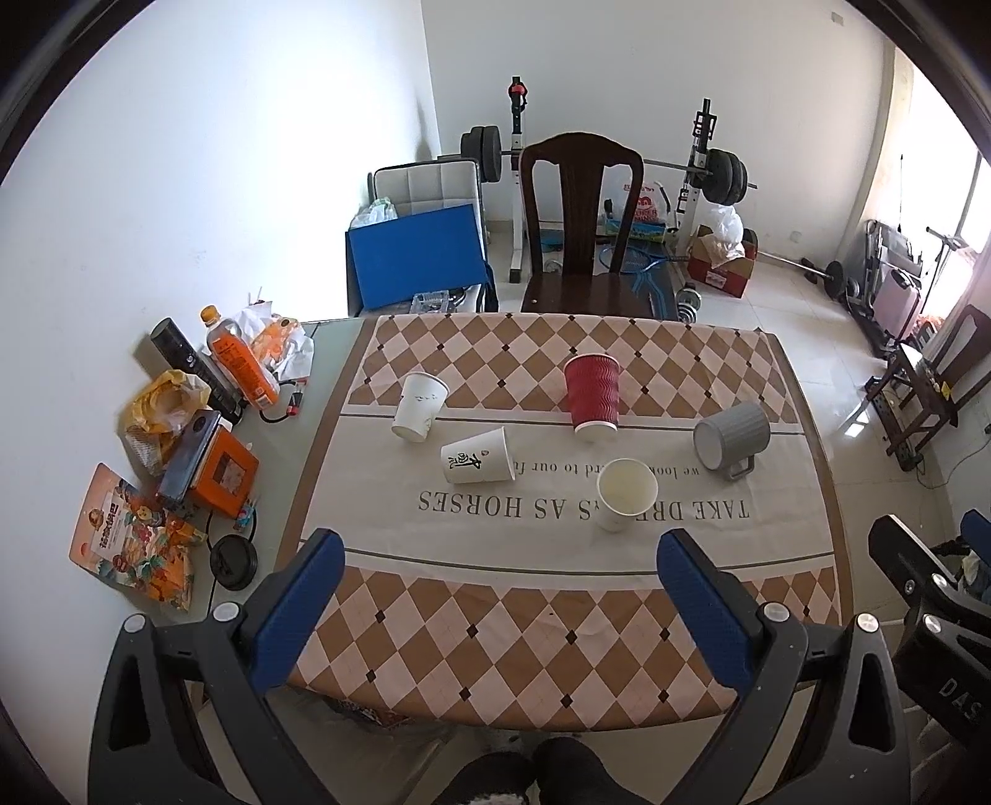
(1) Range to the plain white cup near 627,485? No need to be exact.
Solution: roughly 463 millimeters
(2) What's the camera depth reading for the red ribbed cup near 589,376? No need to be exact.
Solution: roughly 545 millimeters
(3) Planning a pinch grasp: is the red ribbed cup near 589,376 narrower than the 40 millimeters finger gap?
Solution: no
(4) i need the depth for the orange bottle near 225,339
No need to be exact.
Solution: roughly 503 millimeters
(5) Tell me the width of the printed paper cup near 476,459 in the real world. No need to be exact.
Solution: roughly 61 millimeters
